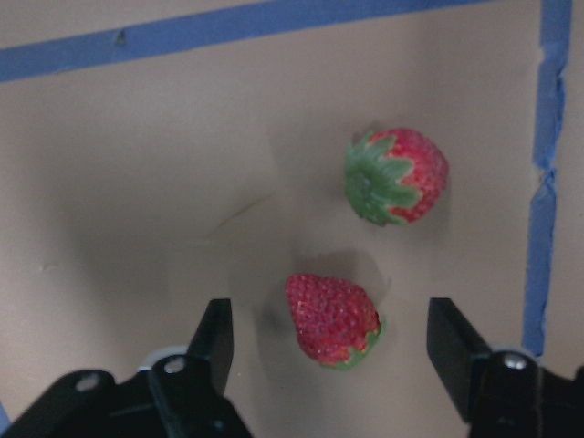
sideways and vertical correction to aim the gripper at the strawberry @ x=396, y=171?

right: 0.7 in, up: 2.3 in

